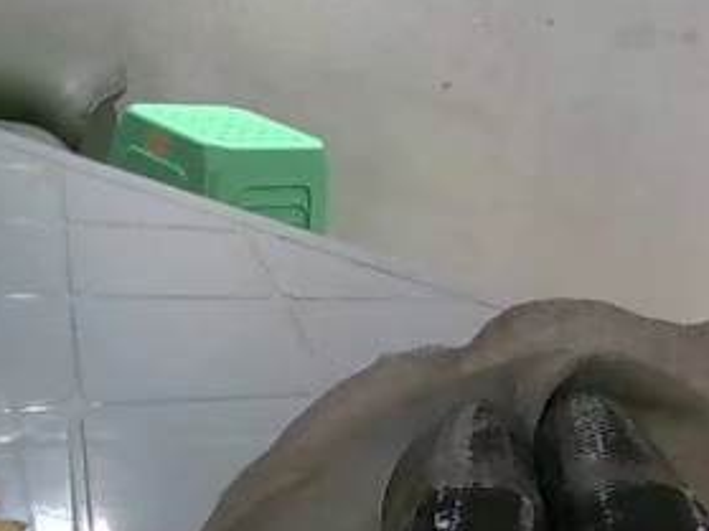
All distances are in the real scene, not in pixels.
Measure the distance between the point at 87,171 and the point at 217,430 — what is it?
365 mm

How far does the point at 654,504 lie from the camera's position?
0.070 meters

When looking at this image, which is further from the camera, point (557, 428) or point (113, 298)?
point (113, 298)

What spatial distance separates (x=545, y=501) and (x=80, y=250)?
0.521 m

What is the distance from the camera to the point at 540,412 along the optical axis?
9.7cm

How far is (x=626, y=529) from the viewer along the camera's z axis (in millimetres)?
68

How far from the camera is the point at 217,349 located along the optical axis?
0.482 meters

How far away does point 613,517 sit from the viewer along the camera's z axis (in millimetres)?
70

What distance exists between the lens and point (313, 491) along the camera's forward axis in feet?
0.414

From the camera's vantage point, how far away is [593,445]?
3.22 inches

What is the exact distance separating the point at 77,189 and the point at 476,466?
0.634 m

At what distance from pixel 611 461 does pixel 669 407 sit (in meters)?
0.030

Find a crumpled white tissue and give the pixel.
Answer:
(359, 506)

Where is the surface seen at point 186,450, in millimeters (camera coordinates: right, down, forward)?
(-62, 70, 388)

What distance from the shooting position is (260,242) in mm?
642

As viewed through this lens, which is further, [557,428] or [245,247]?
[245,247]

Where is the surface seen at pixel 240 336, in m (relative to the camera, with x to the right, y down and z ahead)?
(-0.054, 0.035, 0.500)
